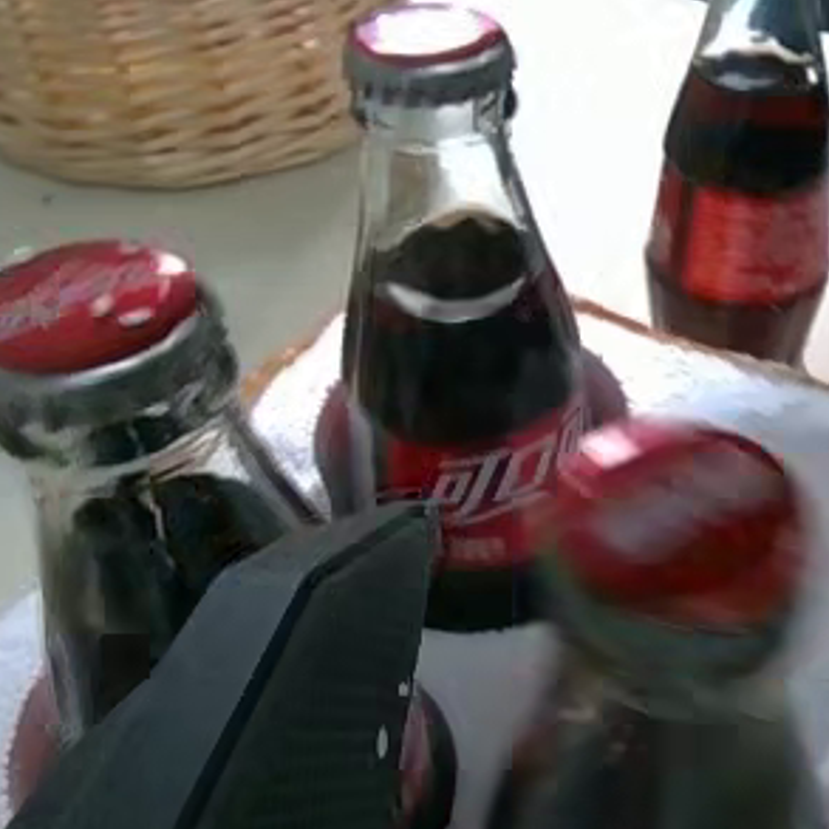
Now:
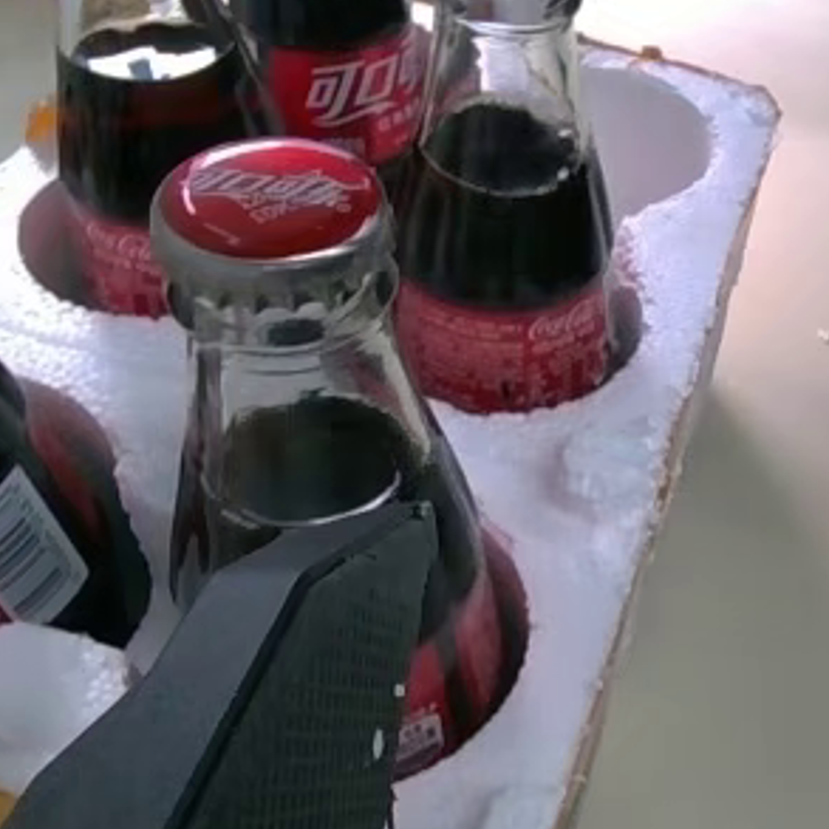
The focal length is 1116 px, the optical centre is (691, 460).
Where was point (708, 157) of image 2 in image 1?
out of view
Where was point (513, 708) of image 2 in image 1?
out of view
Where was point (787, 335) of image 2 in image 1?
out of view
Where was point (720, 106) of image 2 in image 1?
out of view
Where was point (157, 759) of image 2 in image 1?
on the gripper
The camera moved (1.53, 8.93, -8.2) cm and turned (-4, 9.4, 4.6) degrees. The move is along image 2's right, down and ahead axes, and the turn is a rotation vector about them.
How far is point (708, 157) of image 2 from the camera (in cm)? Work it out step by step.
In image 1: out of view, so can't triangulate
Depth ≈ 29.9 cm
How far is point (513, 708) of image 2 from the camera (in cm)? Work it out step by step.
In image 1: out of view, so can't triangulate
Depth ≈ 18.3 cm
